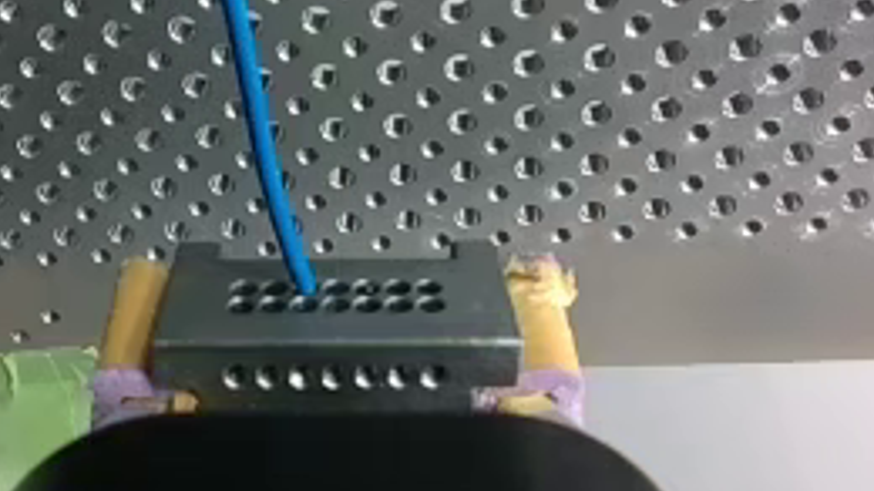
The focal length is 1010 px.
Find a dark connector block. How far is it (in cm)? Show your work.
Pixel: (334, 341)
Endpoints: (156, 326), (515, 326)
Span in pixels = 515 - 156 = 359 px
Real span ≈ 3.6 cm
Depth = focal length × real span / span in pixels = 1010 × 3.6 / 359 = 10.1 cm
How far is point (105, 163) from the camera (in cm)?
32.6
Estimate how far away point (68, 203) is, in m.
0.338
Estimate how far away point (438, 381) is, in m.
0.101
